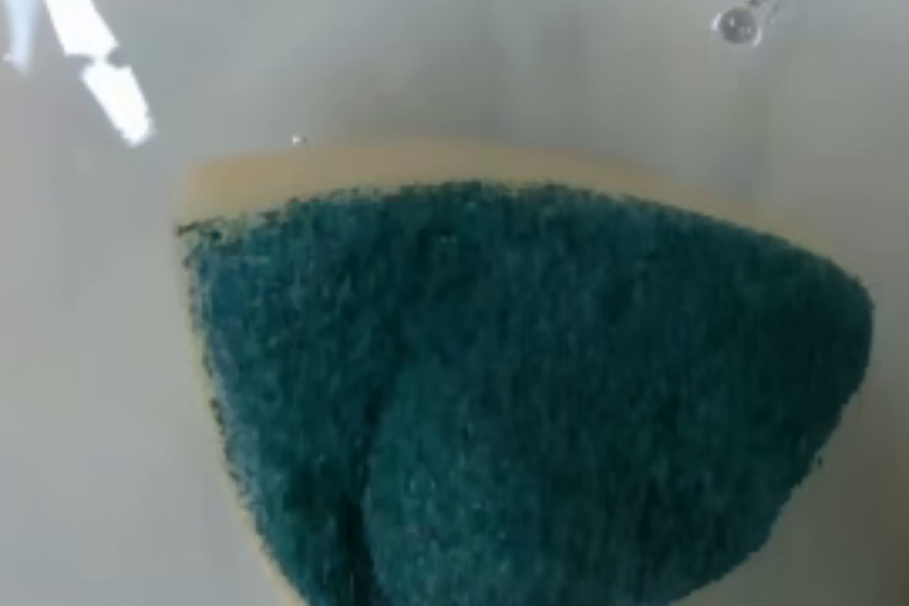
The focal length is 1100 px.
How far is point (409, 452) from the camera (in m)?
0.098
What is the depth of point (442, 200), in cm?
10.0
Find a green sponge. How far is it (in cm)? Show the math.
Location: (533, 372)
Edge pixels: (332, 192), (706, 584)
Size in pixels = sqrt((706 - 332)**2 + (584 - 192)**2) = 542 px
Physical size ~ 5.1 cm
Distance from the camera = focal length * physical size / size in pixels = 1100 * 5.1 / 542 = 10.4 cm
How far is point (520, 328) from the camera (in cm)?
9.8
